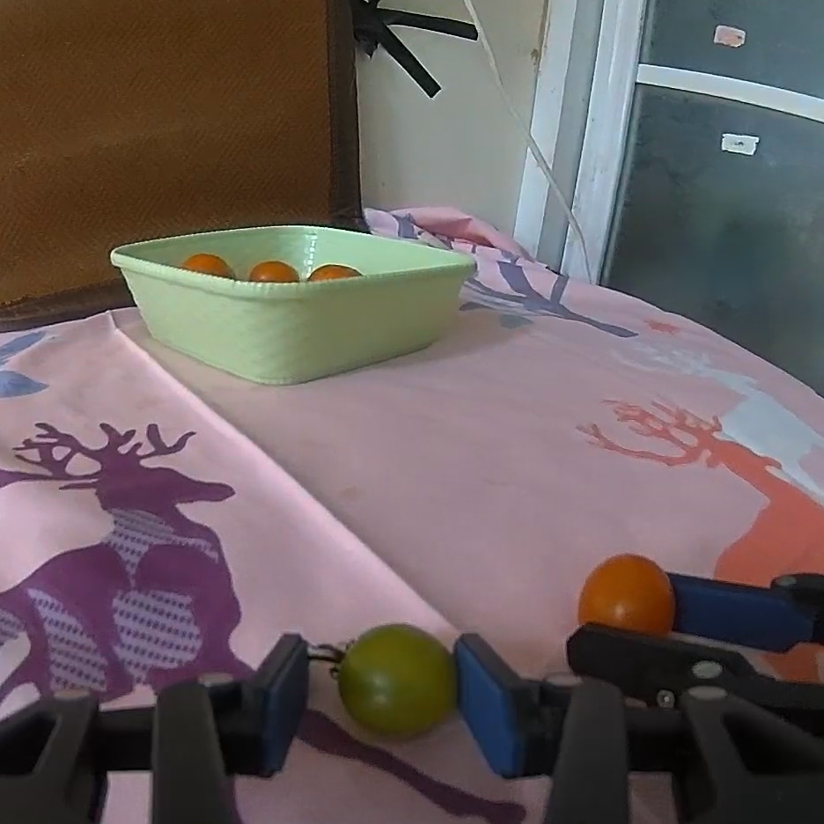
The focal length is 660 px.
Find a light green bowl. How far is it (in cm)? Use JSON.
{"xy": [264, 331], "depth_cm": 28.3}
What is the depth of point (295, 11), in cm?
44.4
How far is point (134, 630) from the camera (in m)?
0.166
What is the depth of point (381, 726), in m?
0.136
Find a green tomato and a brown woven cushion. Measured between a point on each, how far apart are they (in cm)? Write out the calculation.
Green tomato: at (396, 677), depth ≈ 13.4 cm
Brown woven cushion: at (112, 84), depth ≈ 40.1 cm
Difference across the image ≈ 41.7 cm
Depth difference = 40.1 − 13.4 = 26.7 cm
Distance = √(difference across the image² + depth difference²) = √(41.7² + 26.7²) = 49.5 cm
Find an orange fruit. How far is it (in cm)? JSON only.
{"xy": [626, 593], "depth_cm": 17.2}
